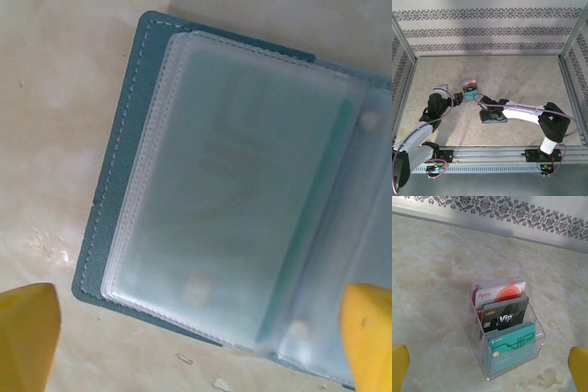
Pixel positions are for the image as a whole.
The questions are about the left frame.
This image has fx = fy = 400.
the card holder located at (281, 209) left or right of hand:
right
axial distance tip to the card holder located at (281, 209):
38 mm
